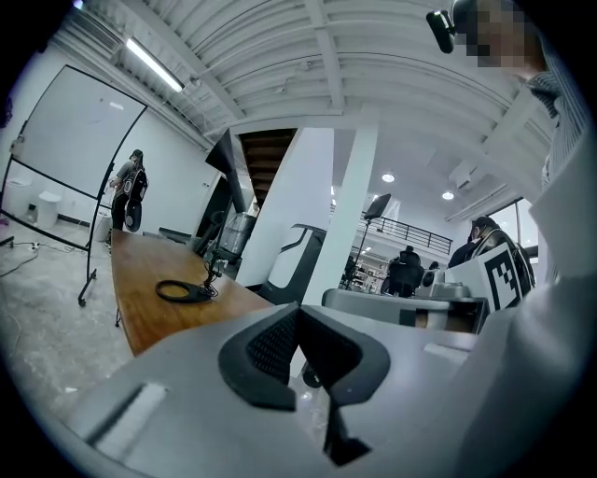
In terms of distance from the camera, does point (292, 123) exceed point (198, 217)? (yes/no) No.
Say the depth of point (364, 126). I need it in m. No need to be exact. 1.2
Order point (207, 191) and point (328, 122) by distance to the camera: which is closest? point (328, 122)
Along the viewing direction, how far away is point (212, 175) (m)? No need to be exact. 3.5
